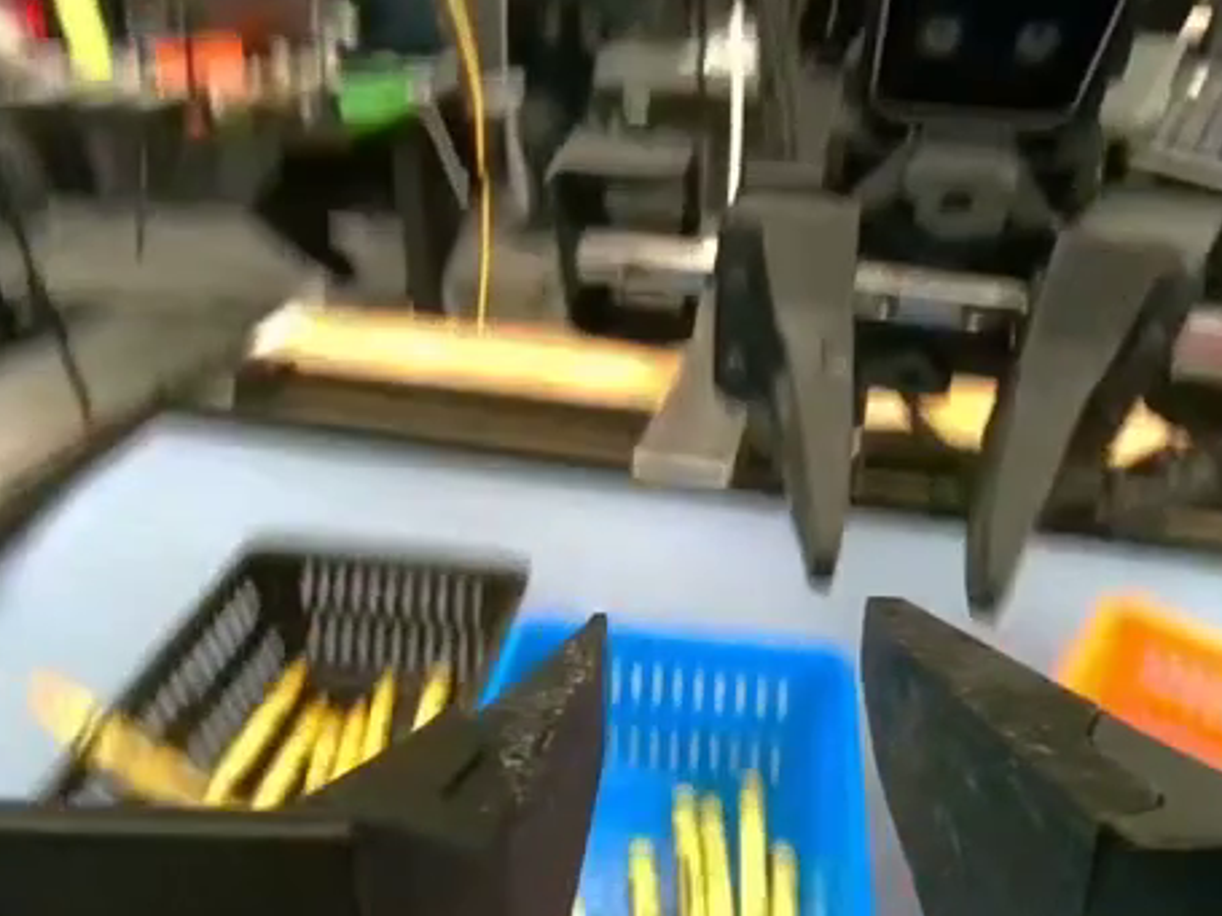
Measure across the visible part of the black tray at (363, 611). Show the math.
Physical size ≈ 13.1 cm
Edges: (135, 680), (526, 584)
Size in the image = √((526 - 135)² + (680 - 584)²) = 403 px
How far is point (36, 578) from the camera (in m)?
0.39
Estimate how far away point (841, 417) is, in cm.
16.6
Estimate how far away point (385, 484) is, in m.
0.45
